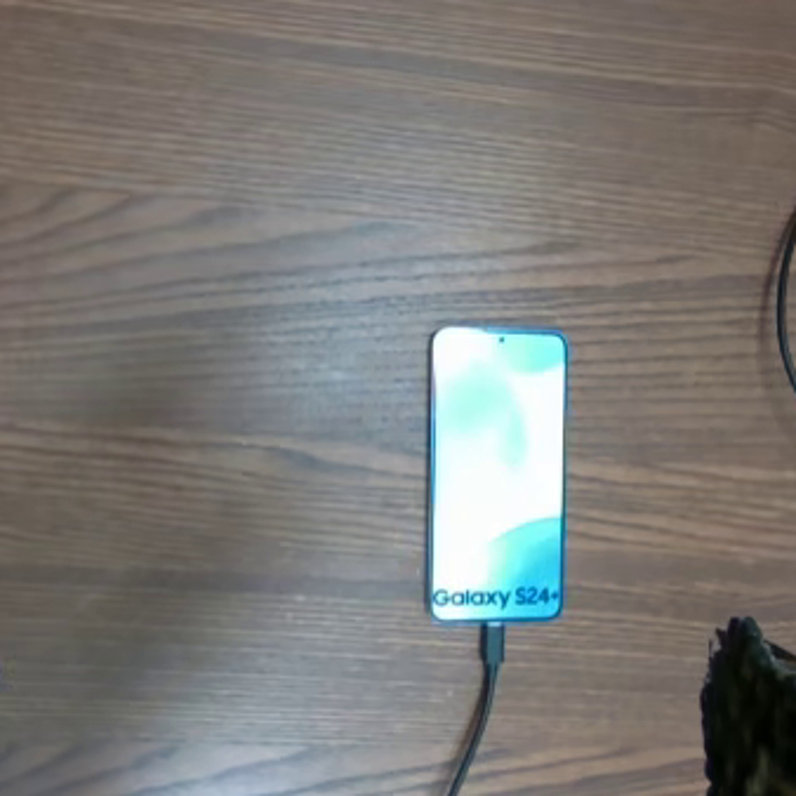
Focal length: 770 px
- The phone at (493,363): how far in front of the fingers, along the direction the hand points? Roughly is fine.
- Close to 0.31 meters.
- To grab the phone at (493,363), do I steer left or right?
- Easy: right.
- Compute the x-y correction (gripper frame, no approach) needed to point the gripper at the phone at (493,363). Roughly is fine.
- Move 0.07 meters right and 0.09 meters down.
